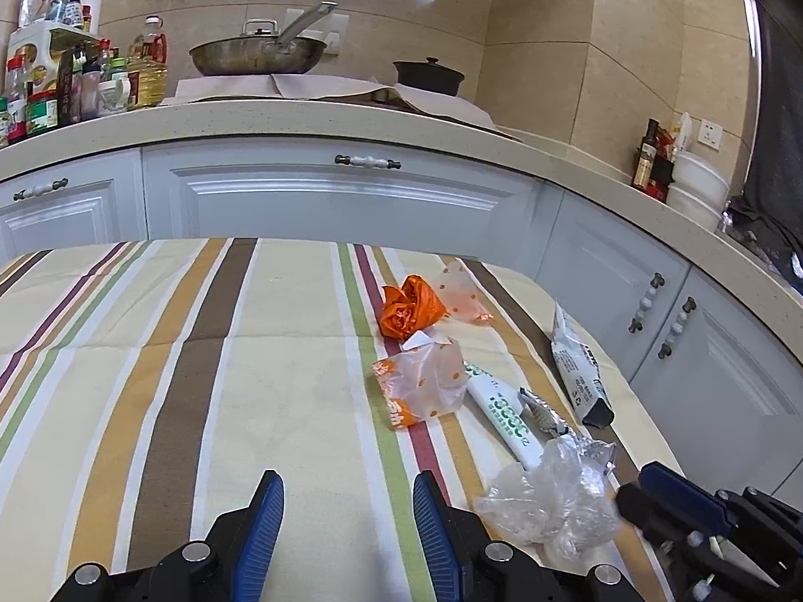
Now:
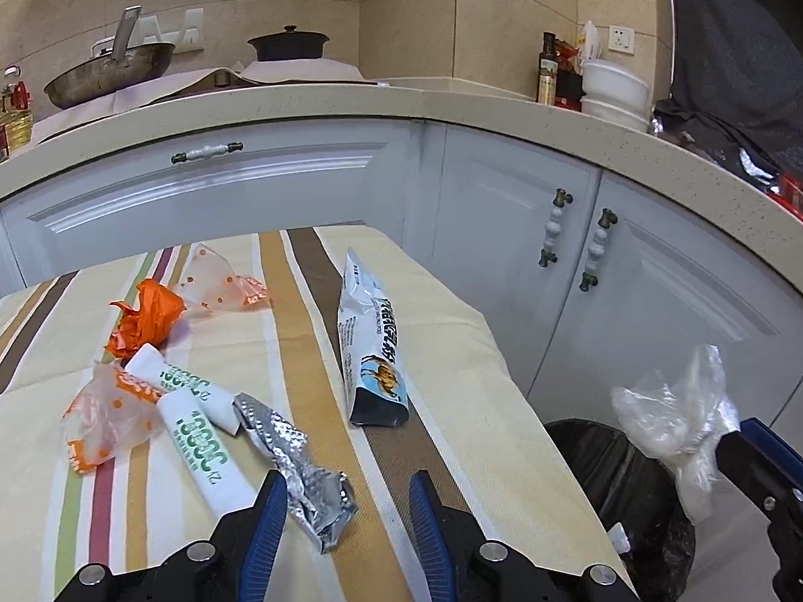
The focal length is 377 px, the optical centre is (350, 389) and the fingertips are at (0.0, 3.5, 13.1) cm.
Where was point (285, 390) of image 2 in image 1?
[532, 392]
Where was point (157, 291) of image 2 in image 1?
[429, 290]
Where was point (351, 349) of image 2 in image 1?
[579, 372]
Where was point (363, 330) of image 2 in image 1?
[580, 361]
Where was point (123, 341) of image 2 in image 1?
[405, 323]
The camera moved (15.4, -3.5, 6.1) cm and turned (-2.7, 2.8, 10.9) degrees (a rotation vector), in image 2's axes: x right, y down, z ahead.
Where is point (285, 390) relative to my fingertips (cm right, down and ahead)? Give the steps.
In image 1: (532, 392)
Lens distortion: too large to triangulate
Estimated depth: about 20.0 cm
Right of the camera = (x - centre x) * depth / focal length = (285 - 350) * 20.0 / 377 = -3.4 cm
Down from the camera = (y - centre y) * depth / focal length = (390 - 389) * 20.0 / 377 = 0.1 cm
From the fingertips = (right, down, depth) - fingertips = (-3.4, 0.1, 20.0) - (0.0, 3.5, 13.1) = (-3.4, -3.4, 6.9) cm
Would closing now pinch that exact spot? no
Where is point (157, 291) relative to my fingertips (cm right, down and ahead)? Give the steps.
In image 1: (429, 290)
Lens distortion: too large to triangulate
Estimated depth: about 21.2 cm
Right of the camera: about -12.3 cm
Down from the camera: about -6.2 cm
From the fingertips = (right, down, depth) - fingertips = (-12.3, -6.2, 21.2) - (0.0, 3.5, 13.1) = (-12.3, -9.7, 8.1) cm
Would closing now pinch that exact spot? no
